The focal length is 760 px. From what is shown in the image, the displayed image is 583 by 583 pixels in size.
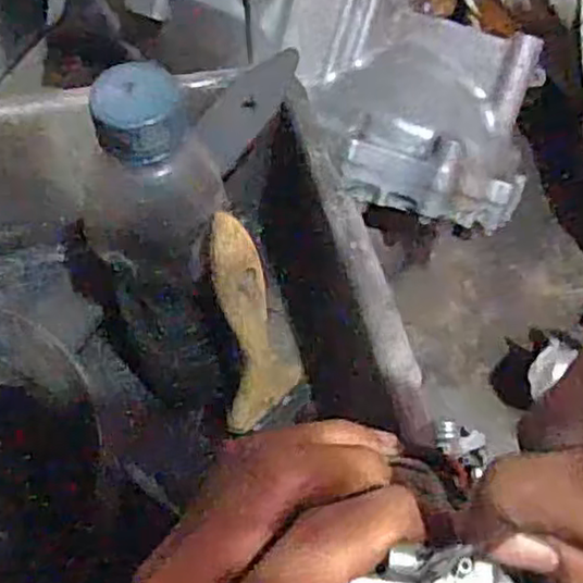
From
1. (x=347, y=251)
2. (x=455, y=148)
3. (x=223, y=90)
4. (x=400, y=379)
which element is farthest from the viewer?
(x=455, y=148)

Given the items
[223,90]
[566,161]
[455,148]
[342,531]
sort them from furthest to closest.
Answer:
[566,161] > [455,148] > [223,90] > [342,531]

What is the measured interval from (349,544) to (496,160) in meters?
0.492

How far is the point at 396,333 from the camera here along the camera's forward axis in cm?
35.4

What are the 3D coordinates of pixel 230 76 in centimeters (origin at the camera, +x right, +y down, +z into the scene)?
(-3.4, -12.0, 42.1)

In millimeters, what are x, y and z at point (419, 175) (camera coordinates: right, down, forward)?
(99, -90, 583)

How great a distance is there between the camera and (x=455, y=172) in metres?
0.580

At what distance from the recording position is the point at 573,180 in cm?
94.8

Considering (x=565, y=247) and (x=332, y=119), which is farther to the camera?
(x=565, y=247)

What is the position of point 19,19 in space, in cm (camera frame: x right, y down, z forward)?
(-36.7, -36.7, 100.9)

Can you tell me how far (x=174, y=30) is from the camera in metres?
0.601

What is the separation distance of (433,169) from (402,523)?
422 millimetres

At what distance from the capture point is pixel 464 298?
0.915 meters

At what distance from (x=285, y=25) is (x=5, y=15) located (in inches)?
22.45

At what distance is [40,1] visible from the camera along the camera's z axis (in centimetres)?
100.9

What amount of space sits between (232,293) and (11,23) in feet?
2.823

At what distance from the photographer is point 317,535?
185mm

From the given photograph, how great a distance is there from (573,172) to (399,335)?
688 millimetres

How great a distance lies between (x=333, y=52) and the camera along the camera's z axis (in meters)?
0.610

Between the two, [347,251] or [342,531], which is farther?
[347,251]

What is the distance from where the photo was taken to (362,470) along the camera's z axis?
0.211 meters

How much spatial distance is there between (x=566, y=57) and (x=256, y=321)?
731 millimetres

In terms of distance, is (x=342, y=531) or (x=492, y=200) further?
(x=492, y=200)
